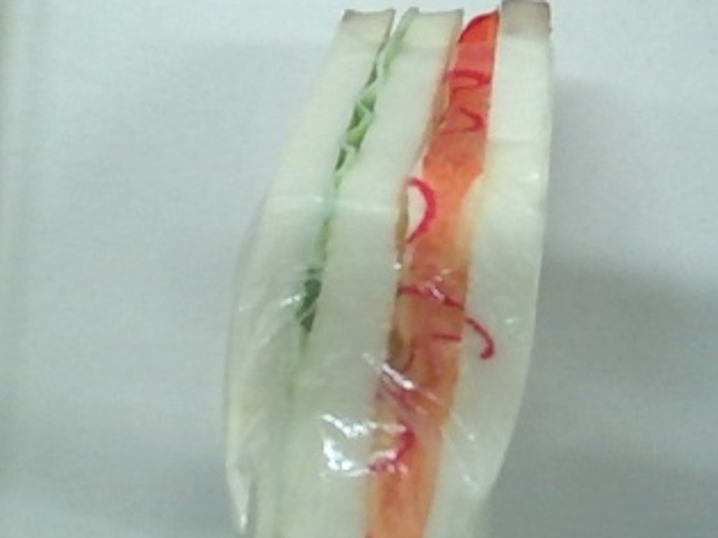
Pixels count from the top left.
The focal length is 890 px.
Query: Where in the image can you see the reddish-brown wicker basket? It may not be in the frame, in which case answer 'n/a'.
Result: n/a
